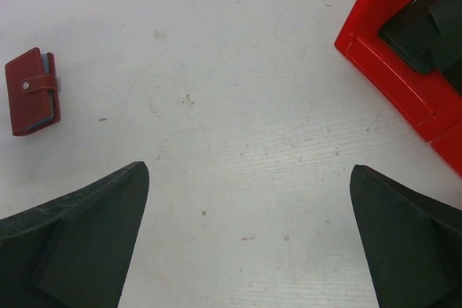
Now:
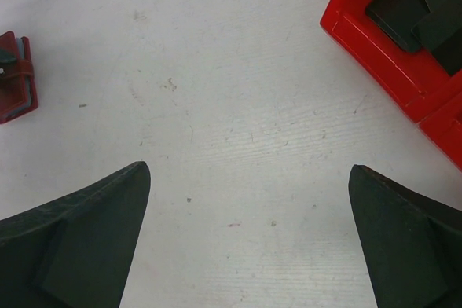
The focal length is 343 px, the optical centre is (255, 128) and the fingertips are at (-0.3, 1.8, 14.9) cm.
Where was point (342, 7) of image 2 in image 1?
[356, 29]
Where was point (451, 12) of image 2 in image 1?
out of view
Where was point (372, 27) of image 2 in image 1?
[384, 48]
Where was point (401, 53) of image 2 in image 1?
[413, 74]
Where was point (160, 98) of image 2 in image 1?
[178, 113]
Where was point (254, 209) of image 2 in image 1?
[267, 224]
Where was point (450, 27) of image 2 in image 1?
[461, 49]
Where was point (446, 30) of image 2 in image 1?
[457, 52]
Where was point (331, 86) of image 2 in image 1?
[345, 105]
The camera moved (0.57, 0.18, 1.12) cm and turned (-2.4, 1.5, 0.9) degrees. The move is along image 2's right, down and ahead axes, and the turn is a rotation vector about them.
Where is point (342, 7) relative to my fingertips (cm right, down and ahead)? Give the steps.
Match in image 1: (356, 29)
Lens distortion: small
Without the rotation = (356, 29) rotated by (2.4, -1.5, -0.9) degrees = (346, 13)
Shift in y = 13 - 7 = 6 px, too small to triangulate
Depth ≈ 28.0 cm
Right of the camera = (x - centre x) · depth / focal length = (342 - 255) · 28.0 / 343 = 7.1 cm
Down from the camera = (y - centre y) · depth / focal length = (7 - 128) · 28.0 / 343 = -9.9 cm
Offset = (right, down, depth) - fingertips = (7.1, -9.9, 28.0) - (-0.3, 1.8, 14.9) = (7.4, -11.7, 13.1) cm
Would the fingertips close on that exact spot? no
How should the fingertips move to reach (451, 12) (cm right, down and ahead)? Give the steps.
Match in image 1: out of view, so can't triangulate
Depth ≈ 28.3 cm
Right of the camera ≈ 16.4 cm
Down from the camera ≈ -9.7 cm
Offset = (right, down, depth) - fingertips = (16.4, -9.7, 28.3) - (-0.3, 1.8, 14.9) = (16.7, -11.5, 13.4) cm
Would the fingertips close on that exact spot? no
